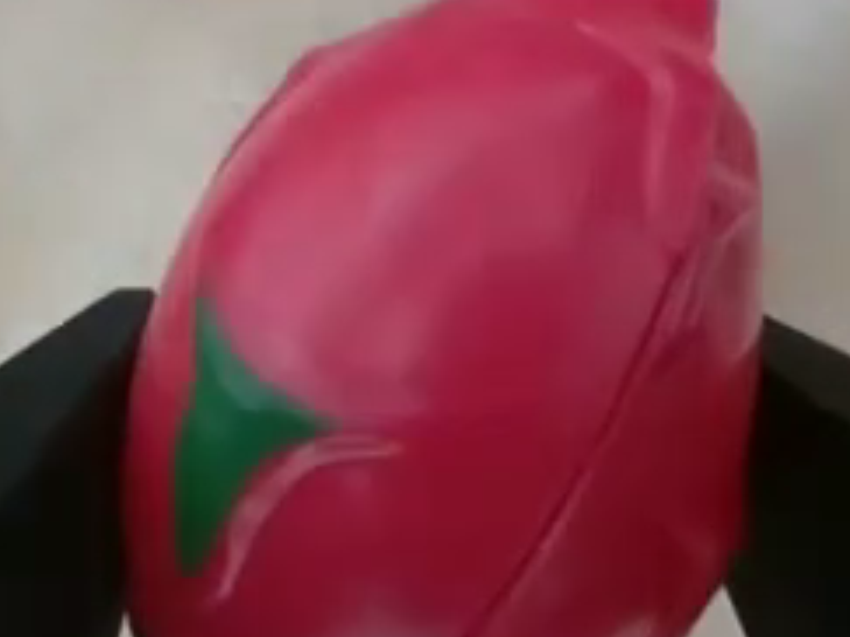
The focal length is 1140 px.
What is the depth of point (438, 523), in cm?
7.2
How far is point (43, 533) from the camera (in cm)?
7.1
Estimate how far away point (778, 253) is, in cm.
21.8
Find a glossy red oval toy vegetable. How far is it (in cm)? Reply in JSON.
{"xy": [449, 358], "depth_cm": 7.2}
